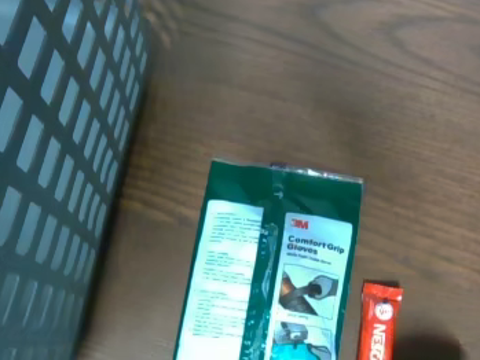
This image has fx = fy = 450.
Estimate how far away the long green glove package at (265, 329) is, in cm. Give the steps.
Real size ≈ 12.9 cm
Endpoints: (182, 319), (339, 338)
Size in pixels = √((339 − 182)² + (338 − 319)²) = 158 px
Distance from the camera = focal length × real size / size in pixels = 450 × 12.9 / 158 = 36.7 cm
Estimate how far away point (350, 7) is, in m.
0.463
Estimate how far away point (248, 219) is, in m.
0.387
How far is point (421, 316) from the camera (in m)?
0.385
